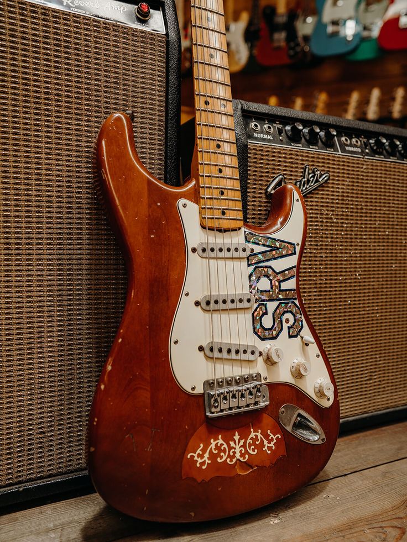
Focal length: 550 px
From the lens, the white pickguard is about 679 millimeters away.
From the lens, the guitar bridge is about 653 millimeters away.
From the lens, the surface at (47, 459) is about 688 millimeters away.
